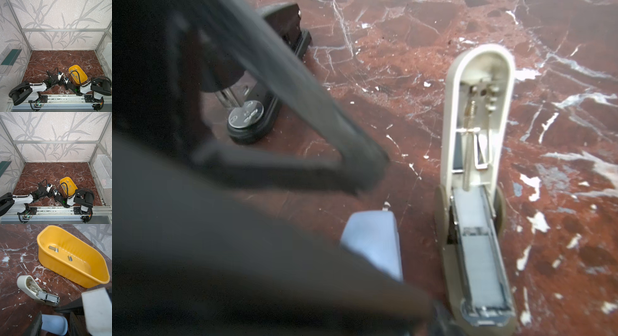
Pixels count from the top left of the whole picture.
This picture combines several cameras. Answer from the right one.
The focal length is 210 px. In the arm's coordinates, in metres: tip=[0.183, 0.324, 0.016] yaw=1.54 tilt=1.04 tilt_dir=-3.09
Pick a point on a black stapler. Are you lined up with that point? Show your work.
Black stapler: pixel (246, 115)
Going straight down, the gripper lands at: (373, 309)
Offset right in the picture ~ -0.100 m
Offset up in the picture ~ 0.129 m
Picture right, in the arm's axes = (cos(yaw), sin(yaw)) = (cos(1.54), sin(1.54)) = (0.031, 1.000)
Picture up, in the arm's axes = (-sin(yaw), cos(yaw)) = (-1.000, 0.031)
Move = offset right * picture right + offset up * picture up = -0.100 * (0.031, 1.000) + 0.129 * (-1.000, 0.031) = (-0.132, -0.096) m
New position = tip + move = (0.183, 0.324) + (-0.132, -0.096) = (0.051, 0.228) m
Length of the move = sqrt((-0.132)**2 + (-0.096)**2) = 0.163 m
Lined up (within 0.02 m)? 0.163 >= 0.02, so no
